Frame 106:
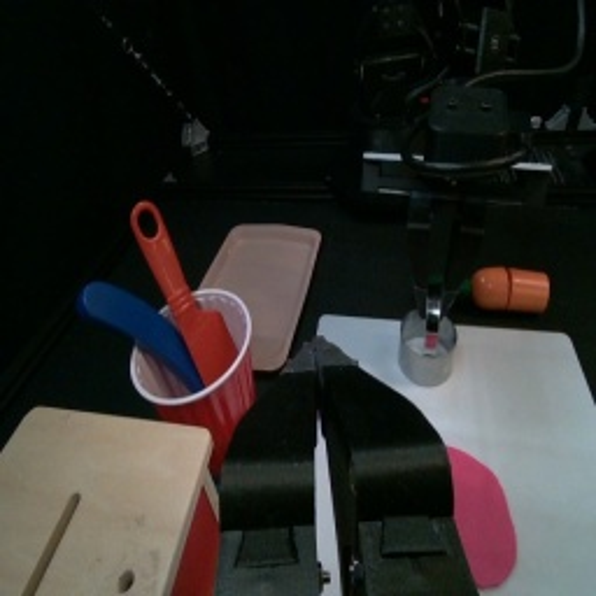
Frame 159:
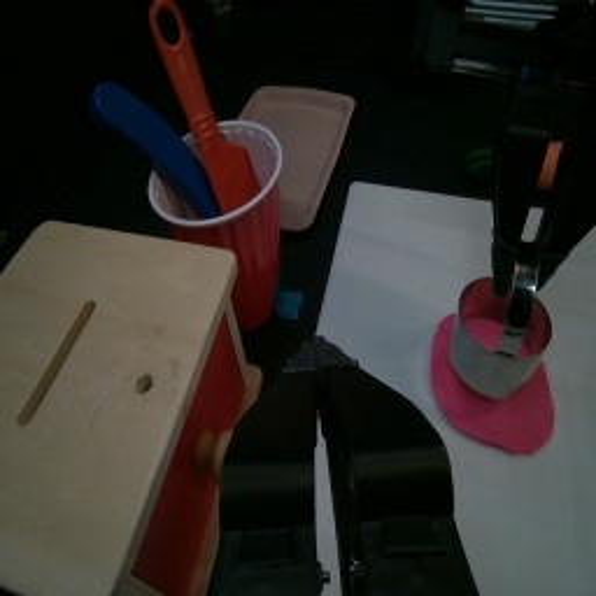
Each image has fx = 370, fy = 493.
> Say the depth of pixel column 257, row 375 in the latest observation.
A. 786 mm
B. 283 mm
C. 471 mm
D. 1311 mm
B
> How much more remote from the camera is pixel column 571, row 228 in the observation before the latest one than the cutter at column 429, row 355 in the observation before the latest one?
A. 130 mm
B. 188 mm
A
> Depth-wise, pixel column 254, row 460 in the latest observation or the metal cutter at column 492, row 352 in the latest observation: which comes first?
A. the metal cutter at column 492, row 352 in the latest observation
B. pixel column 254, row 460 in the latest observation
B
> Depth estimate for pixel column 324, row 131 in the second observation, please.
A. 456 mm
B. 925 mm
A
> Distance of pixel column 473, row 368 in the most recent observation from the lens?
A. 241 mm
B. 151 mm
A
